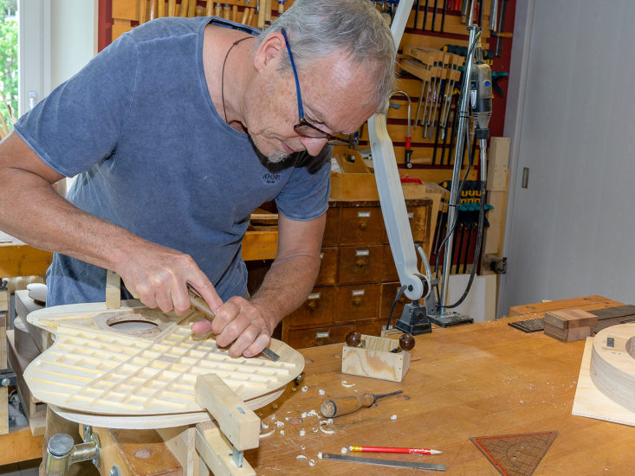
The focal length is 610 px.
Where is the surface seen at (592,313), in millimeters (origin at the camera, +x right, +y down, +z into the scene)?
(918, 253, 2013)

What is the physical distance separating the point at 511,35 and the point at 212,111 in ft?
12.1

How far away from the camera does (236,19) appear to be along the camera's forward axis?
340 cm

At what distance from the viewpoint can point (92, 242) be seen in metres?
1.24

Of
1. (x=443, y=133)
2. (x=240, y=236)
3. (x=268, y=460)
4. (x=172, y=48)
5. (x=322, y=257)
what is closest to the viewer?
(x=268, y=460)

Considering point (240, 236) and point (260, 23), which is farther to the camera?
point (260, 23)

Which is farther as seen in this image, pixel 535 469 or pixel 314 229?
pixel 314 229

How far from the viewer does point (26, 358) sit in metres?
2.17

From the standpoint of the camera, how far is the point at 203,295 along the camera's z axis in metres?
1.22

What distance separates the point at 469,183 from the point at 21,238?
3.47 meters

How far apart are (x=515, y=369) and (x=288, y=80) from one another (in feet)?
3.08

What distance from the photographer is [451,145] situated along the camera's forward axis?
14.3 feet

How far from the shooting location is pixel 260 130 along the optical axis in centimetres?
129

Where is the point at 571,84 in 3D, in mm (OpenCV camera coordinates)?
(1708, -1035, 4057)

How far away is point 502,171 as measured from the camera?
4.51 meters

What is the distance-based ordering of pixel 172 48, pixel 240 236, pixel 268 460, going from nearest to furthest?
pixel 268 460 → pixel 172 48 → pixel 240 236

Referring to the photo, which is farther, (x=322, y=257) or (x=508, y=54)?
(x=508, y=54)

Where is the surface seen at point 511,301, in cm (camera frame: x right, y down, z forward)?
(148, 49, 463)

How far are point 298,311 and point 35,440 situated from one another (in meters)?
1.53

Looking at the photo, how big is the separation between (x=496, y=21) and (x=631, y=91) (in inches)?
47.4

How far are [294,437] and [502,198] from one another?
12.2 feet

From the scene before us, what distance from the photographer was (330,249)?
3.41 m

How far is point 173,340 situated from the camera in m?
1.30
